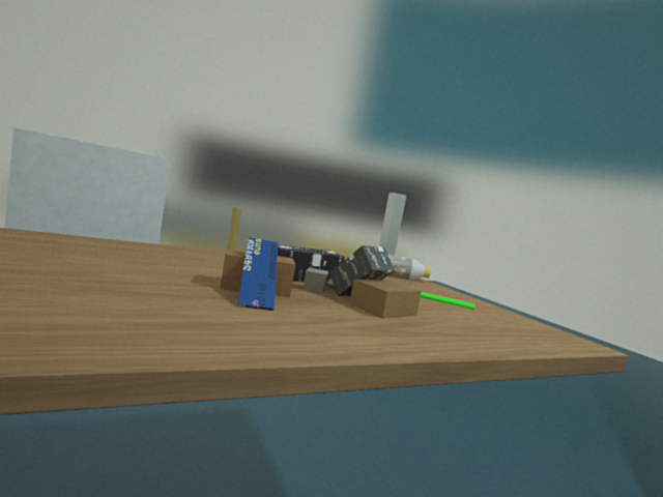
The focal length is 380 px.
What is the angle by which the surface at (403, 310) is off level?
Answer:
90°.
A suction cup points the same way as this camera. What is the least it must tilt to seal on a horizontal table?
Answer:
84°.
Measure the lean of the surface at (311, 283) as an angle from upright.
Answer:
0°.
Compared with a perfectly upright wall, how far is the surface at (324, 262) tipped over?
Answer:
0°.
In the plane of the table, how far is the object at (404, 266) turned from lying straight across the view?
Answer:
3°.
